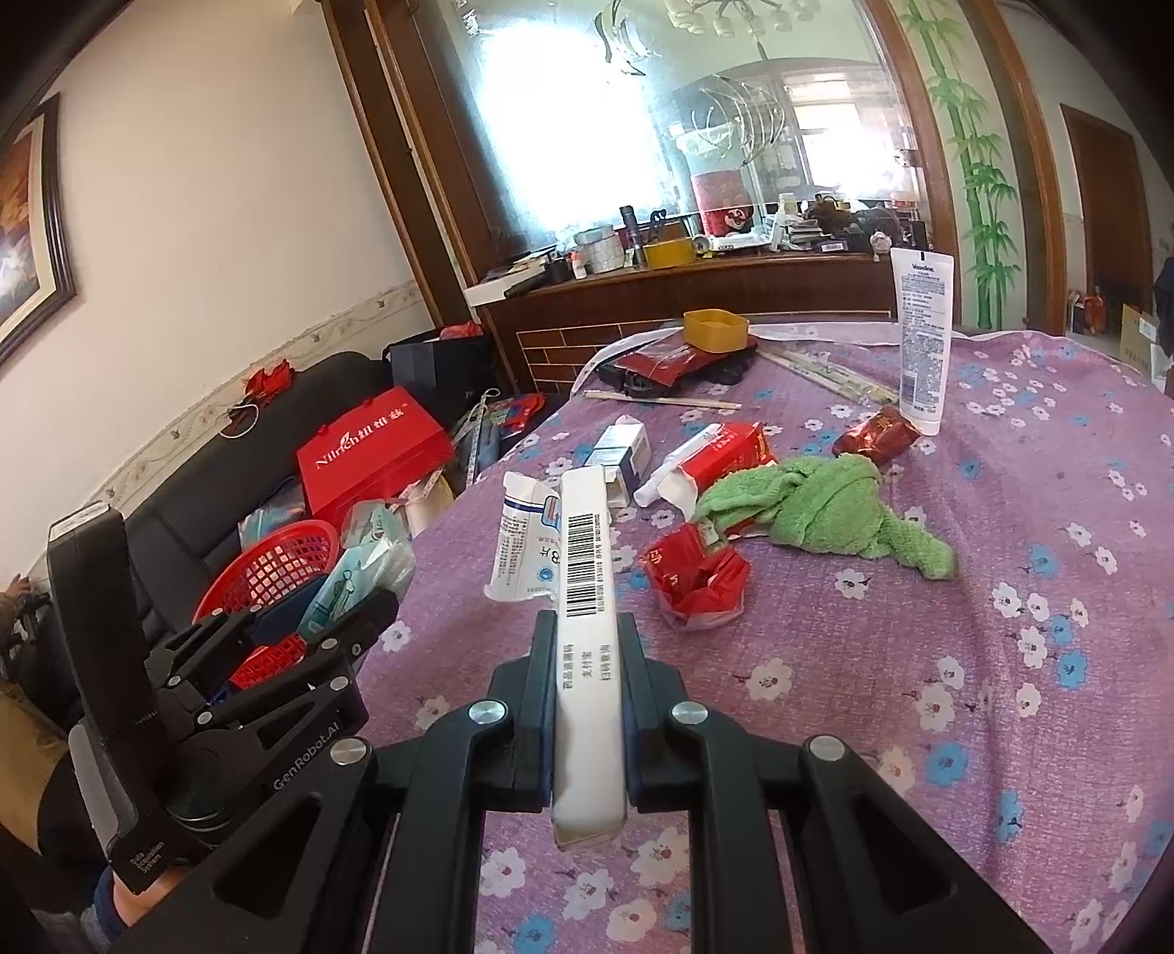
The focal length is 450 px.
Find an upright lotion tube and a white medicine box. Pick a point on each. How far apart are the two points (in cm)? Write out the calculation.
Upright lotion tube: pixel (921, 337), depth ~ 27.0 cm
White medicine box: pixel (587, 622), depth ~ 10.5 cm
Offset in the image plane ~ 32.4 cm
Depth offset = 27.0 - 10.5 = 16.5 cm
Distance = sqrt(offset in the image plane**2 + depth offset**2) = sqrt(32.4**2 + 16.5**2) = 36.4 cm
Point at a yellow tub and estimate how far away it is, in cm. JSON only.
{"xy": [715, 329], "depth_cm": 44.9}
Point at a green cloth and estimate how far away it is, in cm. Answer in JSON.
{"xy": [821, 506], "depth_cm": 22.1}
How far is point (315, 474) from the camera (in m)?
0.93
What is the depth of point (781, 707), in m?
0.19
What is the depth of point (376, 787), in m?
0.06
